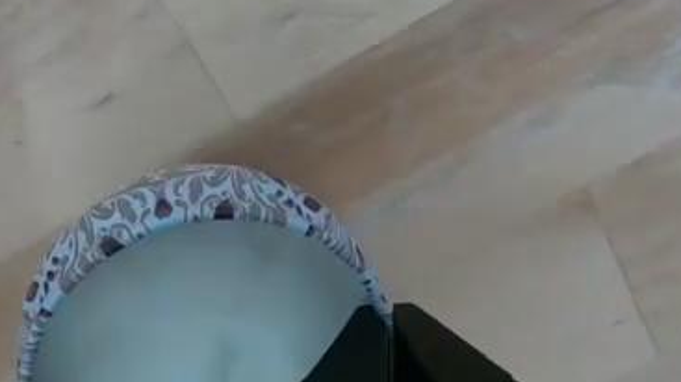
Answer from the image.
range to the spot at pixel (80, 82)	12.3 cm.
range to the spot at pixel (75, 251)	9.1 cm.
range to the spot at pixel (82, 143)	12.7 cm.
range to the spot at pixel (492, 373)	7.6 cm.
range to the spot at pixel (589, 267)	13.5 cm.
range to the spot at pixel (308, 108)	12.5 cm.
